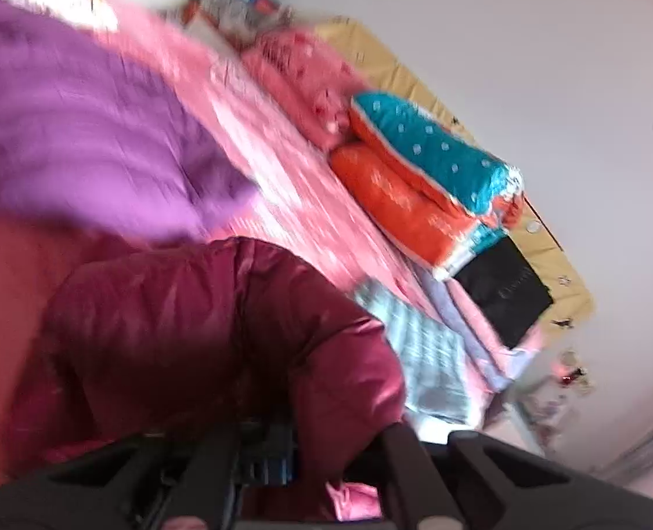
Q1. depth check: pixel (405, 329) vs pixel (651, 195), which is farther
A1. Pixel (651, 195) is the farther one.

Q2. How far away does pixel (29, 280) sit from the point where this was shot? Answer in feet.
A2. Estimated at 0.9ft.

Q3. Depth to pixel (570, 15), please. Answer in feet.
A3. 5.3ft or so.

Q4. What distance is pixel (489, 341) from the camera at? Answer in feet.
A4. Roughly 4.4ft from the viewpoint.

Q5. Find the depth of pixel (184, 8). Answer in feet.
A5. About 7.4ft from the camera.

